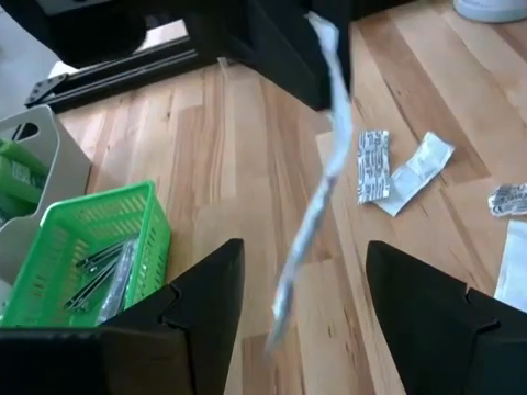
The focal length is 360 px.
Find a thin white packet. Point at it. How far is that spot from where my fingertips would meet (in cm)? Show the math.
Where the fingertips would meet: at (308, 263), depth ≈ 11.0 cm
Thin white packet: at (423, 166), depth ≈ 30.9 cm
Ahead = object depth − fingertip depth = 30.9 − 11.0 = 19.9 cm
Right of the fingertips ≈ 11.8 cm
Down from the fingertips ≈ -4.9 cm
Straight-line distance = √(ahead² + right² + down²) = √(19.9² + 11.8² + (-4.9)²) = 23.6 cm
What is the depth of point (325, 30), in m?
0.093
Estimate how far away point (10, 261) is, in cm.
30.0
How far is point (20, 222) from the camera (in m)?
0.306
